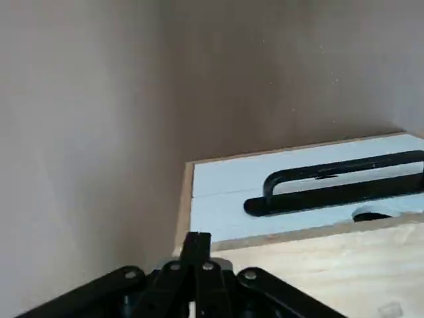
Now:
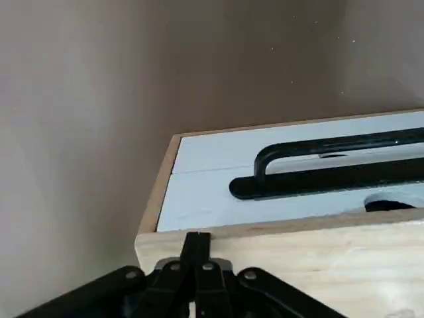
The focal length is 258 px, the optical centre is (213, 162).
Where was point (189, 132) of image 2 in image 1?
[199, 159]
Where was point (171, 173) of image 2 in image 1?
[192, 197]
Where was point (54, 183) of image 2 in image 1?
[79, 209]
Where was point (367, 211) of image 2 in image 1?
[355, 221]
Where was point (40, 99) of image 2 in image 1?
[70, 135]
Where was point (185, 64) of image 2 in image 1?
[196, 101]
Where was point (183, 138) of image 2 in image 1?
[195, 165]
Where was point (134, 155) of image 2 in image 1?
[151, 181]
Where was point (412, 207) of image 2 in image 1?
[390, 216]
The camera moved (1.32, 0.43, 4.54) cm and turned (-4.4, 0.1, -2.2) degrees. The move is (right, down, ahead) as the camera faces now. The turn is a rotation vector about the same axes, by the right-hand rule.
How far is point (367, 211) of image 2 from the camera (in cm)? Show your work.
Match in image 1: (355, 221)
Lens distortion: small
Corrected for the turn = (355, 221) rotated by (4.4, -0.1, 2.2) degrees = (350, 206)
Shift in x = 350 − 367 = -17 px
Pixels from centre = 350 − 213 = 137 px
Depth = (focal length × move right − pixels from centre × move ahead) ÷ shift = (258 × 1.32 − 137 × 4.54) ÷ (-17) = (340.56 − 621.98) ÷ (-17) = -281.42 ÷ (-17) = 16.6 cm
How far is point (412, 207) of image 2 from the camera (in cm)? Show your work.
Match in image 1: (390, 216)
Lens distortion: small
Corrected for the turn = (390, 216) rotated by (4.4, -0.1, 2.2) degrees = (385, 202)
Shift in x = 385 − 412 = -27 px
Pixels from centre = 385 − 213 = 172 px
Depth = (focal length × move right − pixels from centre × move ahead) ÷ shift = (258 × 1.32 − 172 × 4.54) ÷ (-27) = (340.56 − 780.88) ÷ (-27) = -440.32 ÷ (-27) = 16.3 cm
